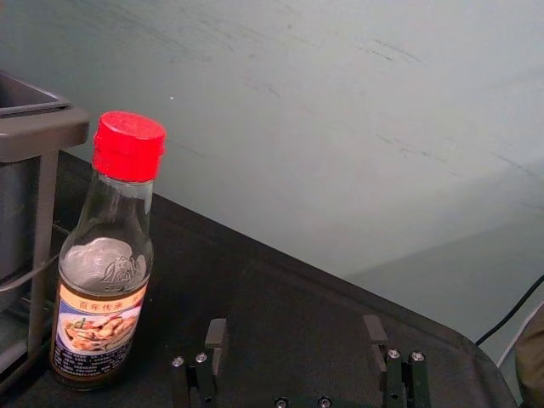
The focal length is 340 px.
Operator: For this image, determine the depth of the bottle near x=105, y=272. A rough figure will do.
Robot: Around 17 centimeters
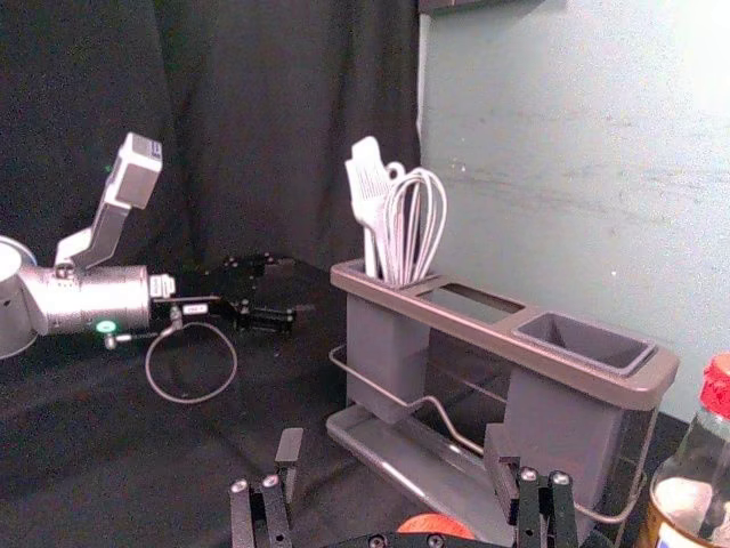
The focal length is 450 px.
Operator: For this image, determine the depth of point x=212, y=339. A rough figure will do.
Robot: Around 54 centimeters
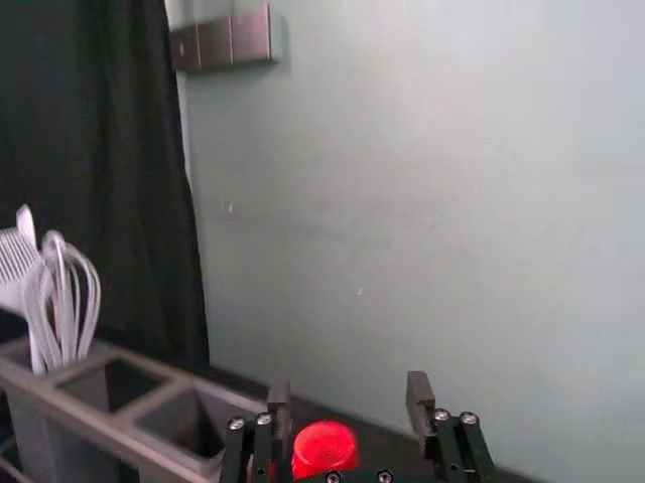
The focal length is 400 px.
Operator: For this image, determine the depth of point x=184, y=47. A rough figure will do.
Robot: Around 79 centimeters
